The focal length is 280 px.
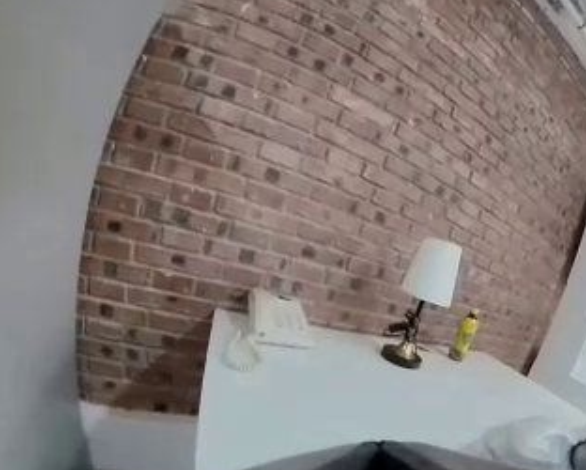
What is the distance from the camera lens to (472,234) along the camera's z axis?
1.019 metres

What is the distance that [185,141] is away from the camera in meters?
0.782

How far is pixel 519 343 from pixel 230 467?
1.689 metres

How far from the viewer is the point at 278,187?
0.844 meters

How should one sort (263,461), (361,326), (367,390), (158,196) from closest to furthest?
(263,461)
(367,390)
(158,196)
(361,326)

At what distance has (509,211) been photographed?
105.9 centimetres

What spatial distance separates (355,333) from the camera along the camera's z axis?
0.928 meters

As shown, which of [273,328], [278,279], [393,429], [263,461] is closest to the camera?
[263,461]

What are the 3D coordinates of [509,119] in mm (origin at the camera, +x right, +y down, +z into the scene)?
(890, -570, 1006)

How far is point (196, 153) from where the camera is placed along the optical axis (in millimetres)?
791

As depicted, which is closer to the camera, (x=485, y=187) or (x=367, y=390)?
(x=367, y=390)

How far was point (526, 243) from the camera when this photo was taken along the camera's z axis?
111.2 cm

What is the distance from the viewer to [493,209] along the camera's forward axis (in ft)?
3.386

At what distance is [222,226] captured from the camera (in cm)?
82.2

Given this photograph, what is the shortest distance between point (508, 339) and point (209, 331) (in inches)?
58.08

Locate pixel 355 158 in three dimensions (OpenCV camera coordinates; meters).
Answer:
(0.185, -0.241, 0.883)

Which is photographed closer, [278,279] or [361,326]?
[278,279]

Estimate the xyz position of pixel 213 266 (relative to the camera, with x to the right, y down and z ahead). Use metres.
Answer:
(-0.226, 0.082, 0.825)

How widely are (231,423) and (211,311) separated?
19.40 inches

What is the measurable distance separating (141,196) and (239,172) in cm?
26.4

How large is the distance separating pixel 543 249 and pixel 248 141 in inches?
59.75

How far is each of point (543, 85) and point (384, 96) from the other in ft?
3.219

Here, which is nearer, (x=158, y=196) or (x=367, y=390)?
(x=367, y=390)
